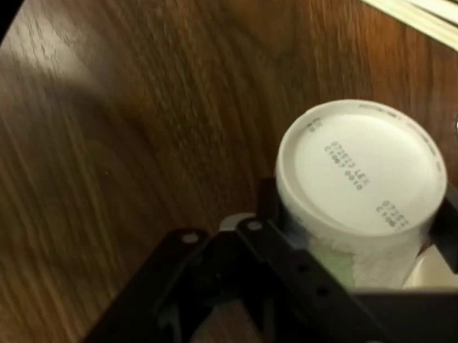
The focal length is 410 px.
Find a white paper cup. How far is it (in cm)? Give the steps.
Position in the image: (361, 169)
Opposite edges: (279, 152), (429, 226)
Size in pixels = sqrt((429 - 279)**2 + (226 - 152)**2) = 167 px
Real size ~ 5.6 cm
Depth = focal length * real size / size in pixels = 410 * 5.6 / 167 = 13.7 cm
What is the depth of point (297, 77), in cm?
25.1
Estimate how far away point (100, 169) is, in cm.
22.6
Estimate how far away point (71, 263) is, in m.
0.232
